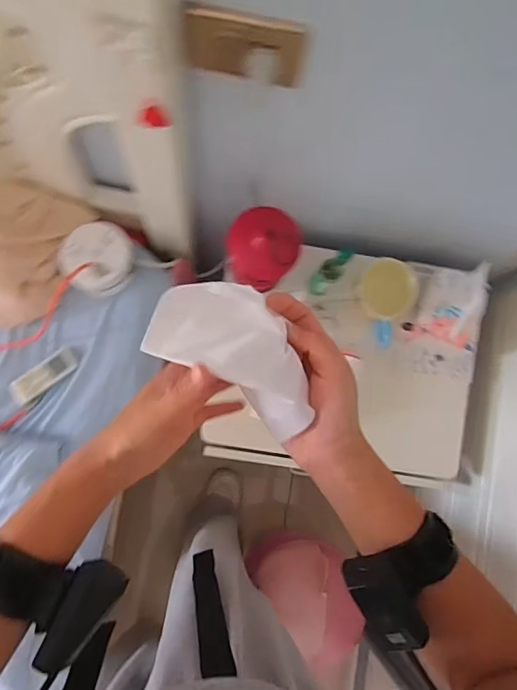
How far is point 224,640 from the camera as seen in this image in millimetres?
450

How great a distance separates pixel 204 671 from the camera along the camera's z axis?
1.320ft

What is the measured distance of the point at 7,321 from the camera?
0.792 m

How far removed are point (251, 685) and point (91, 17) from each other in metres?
0.511

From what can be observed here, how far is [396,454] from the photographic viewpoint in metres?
0.892

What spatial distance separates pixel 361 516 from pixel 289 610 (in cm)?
68.9

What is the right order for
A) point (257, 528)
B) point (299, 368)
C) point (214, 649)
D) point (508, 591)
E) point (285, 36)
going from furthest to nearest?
point (257, 528), point (508, 591), point (285, 36), point (214, 649), point (299, 368)

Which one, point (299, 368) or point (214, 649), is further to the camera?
point (214, 649)

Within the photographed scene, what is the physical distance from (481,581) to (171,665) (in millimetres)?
307

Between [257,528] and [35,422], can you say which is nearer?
[35,422]

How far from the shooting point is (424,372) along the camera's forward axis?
88.8 cm

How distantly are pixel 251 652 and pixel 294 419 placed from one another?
315 mm

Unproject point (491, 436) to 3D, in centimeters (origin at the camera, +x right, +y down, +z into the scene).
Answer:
(43.6, 17.5, 88.7)

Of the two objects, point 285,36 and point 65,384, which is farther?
point 65,384

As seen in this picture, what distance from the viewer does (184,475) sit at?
2227 millimetres

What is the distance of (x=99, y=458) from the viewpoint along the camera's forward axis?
1.018 feet

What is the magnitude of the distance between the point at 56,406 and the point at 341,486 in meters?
0.618

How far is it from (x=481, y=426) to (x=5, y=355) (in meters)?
0.889

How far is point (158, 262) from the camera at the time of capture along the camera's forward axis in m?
0.846

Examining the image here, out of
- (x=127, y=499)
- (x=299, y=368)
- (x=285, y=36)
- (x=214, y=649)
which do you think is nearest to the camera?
(x=299, y=368)

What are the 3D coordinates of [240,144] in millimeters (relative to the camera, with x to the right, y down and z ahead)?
(-29, -306, 754)

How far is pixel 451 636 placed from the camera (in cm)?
33.3

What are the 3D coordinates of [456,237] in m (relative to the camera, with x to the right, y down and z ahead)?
(0.307, -0.165, 0.764)
